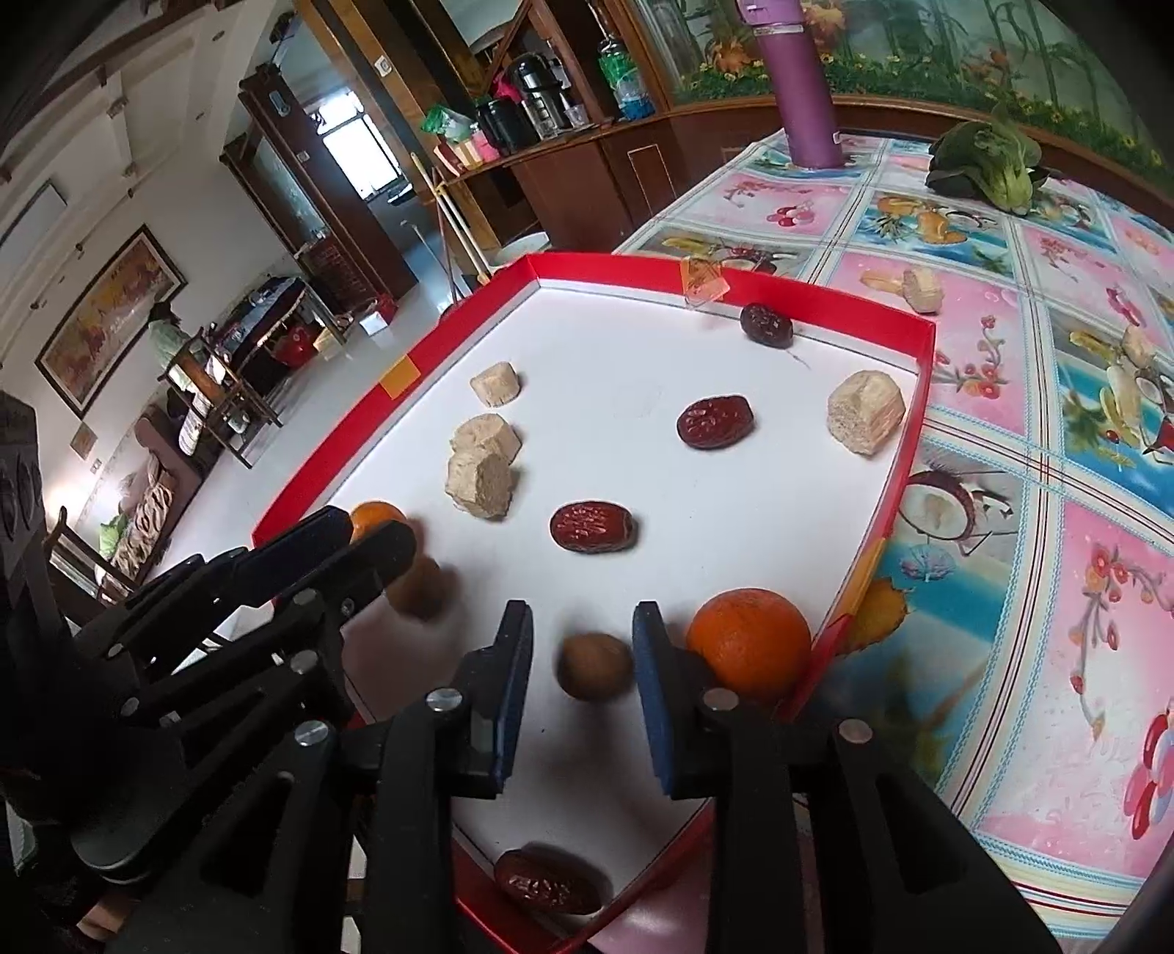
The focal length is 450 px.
Which direction on screen, down or up, brings the date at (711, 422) to the small brown round fruit at (593, 671)?
down
To be placed on the orange fruit at (752, 637), does the date have to go down or up in the frame?
down
width of the date more than 3 centimetres?
nope
The orange fruit at (752, 637) is staying where it is; to get the date there, must it go farther from the camera or closer to it?
closer
